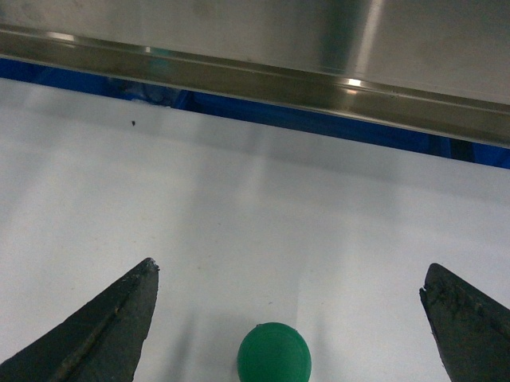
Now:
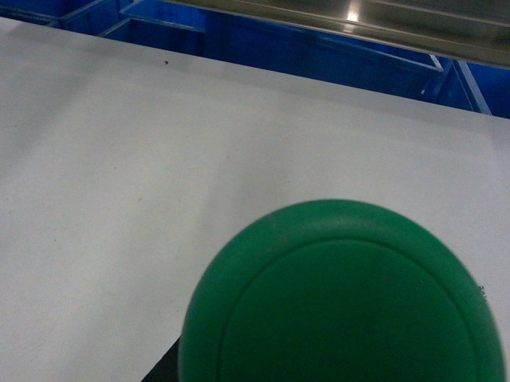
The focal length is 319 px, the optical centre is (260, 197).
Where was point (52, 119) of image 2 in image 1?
[3, 219]
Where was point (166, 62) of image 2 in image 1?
[133, 122]
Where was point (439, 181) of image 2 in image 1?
hidden
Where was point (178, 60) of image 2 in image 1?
[148, 115]
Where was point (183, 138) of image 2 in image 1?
[150, 239]
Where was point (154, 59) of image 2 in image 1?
[119, 115]
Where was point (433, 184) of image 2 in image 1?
hidden
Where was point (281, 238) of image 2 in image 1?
moved
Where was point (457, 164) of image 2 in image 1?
[495, 256]
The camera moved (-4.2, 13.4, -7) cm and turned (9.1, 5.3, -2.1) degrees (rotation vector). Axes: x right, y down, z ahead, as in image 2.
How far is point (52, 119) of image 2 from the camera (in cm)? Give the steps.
Same point in image 1: (3, 219)
Lens distortion: small
Corrected for the turn = (3, 219) rotated by (-9.1, -5.3, 2.1) degrees = (-58, 264)
Disparity in y = 264 − 119 = 145 px
Pixels from centre = 264 − 197 = 67 px
Depth = (focal length × move down − pixels from centre × move ahead) / disparity = (319 × 13.4 − 67 × (-7)) / 145 = (4274.6 − (-469)) / 145 = 4743.6 / 145 = 32.7 cm
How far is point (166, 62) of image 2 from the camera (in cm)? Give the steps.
Same point in image 1: (133, 122)
Lens distortion: small
Corrected for the turn = (133, 122) rotated by (-9.1, -5.3, 2.1) degrees = (103, 167)
Disparity in y = 167 − 62 = 105 px
Pixels from centre = 167 − 197 = -30 px
Depth = (focal length × move down − pixels from centre × move ahead) / disparity = (319 × 13.4 − (-30) × (-7)) / 105 = (4274.6 − 210) / 105 = 4064.6 / 105 = 38.7 cm
